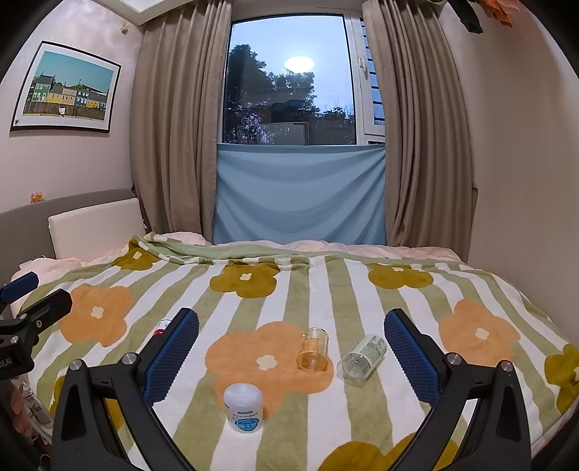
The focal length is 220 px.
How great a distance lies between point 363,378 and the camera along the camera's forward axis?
35.1 cm

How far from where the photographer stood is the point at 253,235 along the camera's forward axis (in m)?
1.355

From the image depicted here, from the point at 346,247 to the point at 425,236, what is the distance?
52.7 centimetres

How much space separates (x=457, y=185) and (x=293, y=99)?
112.2 cm

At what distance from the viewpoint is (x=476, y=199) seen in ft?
3.043

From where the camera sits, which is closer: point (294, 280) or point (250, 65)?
point (294, 280)

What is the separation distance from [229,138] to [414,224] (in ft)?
3.996

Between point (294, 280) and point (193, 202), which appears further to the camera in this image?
point (193, 202)

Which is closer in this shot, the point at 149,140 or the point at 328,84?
the point at 149,140

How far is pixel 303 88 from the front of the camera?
1.132 m

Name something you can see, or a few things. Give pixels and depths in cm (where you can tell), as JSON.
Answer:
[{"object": "white jar", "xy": [243, 408], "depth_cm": 24.5}, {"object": "clear bottle", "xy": [362, 357]}, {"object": "bed", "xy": [470, 290], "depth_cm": 52.0}]

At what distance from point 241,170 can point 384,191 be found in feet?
2.753

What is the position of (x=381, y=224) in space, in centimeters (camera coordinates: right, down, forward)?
(55.9, -13.5, 127.9)

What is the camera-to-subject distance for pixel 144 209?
1.113 metres

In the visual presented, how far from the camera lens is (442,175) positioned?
3.385ft

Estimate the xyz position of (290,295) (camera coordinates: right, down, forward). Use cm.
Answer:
(0.1, 15.1, 67.5)

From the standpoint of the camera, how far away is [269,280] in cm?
75.8

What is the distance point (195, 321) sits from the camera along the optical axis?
10.2 centimetres
